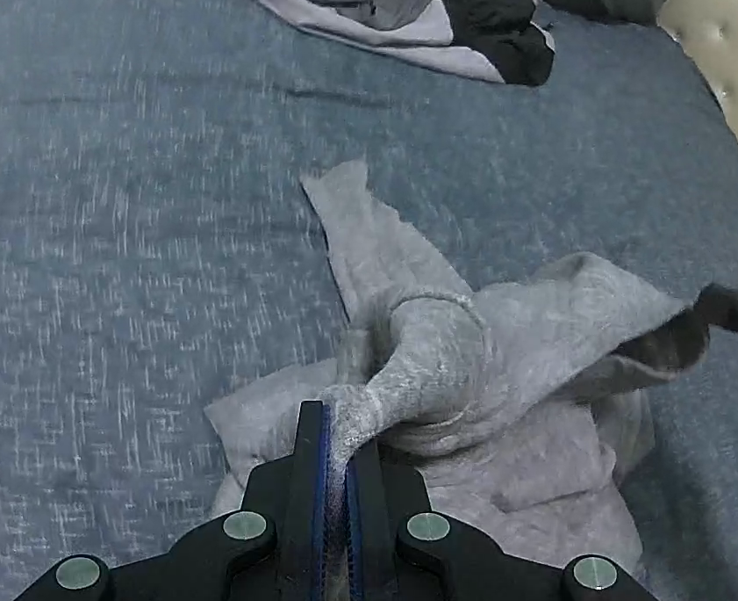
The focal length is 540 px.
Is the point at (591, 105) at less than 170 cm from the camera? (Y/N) Y
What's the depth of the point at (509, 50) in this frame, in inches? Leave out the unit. 26.0
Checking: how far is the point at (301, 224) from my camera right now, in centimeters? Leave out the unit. 41.3
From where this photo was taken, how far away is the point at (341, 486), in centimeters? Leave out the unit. 9.9
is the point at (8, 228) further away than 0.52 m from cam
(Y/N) N
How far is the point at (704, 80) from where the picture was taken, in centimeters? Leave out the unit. 95.8
